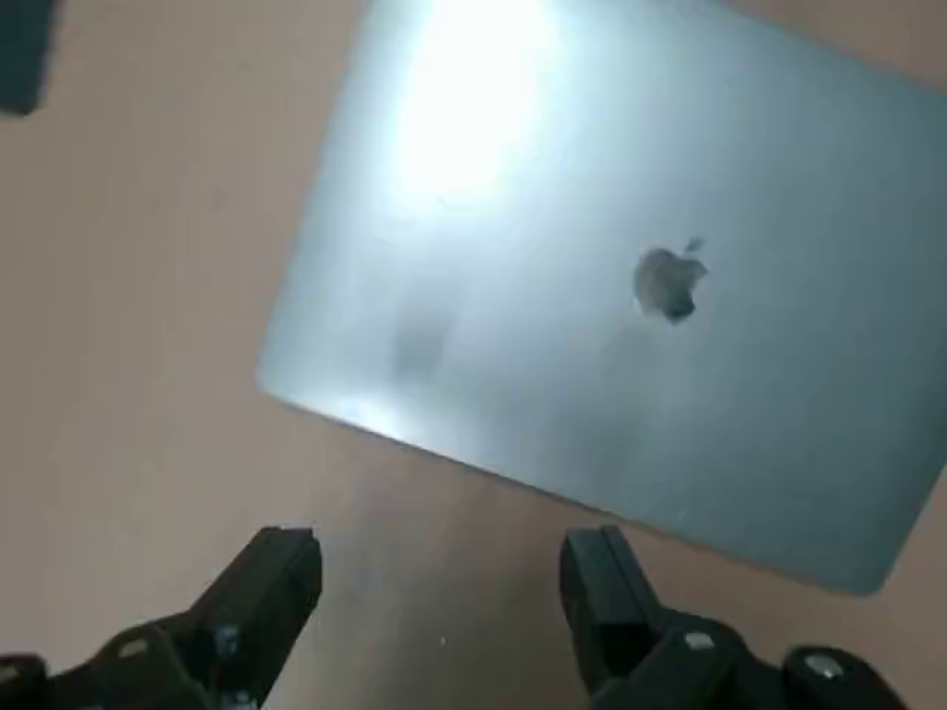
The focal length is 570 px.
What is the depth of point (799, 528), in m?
0.267
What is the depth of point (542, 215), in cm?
24.2
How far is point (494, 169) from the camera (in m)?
0.238
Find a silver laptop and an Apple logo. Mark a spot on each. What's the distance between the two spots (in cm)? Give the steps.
Silver laptop: at (619, 262), depth: about 24.5 cm
Apple logo: at (666, 277), depth: about 24.6 cm
Difference across the image: about 2.2 cm
Depth difference = 24.6 - 24.5 = 0.1 cm
Total distance = sqrt(difference across the image^2 + depth difference^2) = sqrt(2.2^2 + 0.1^2) = 2.2 cm
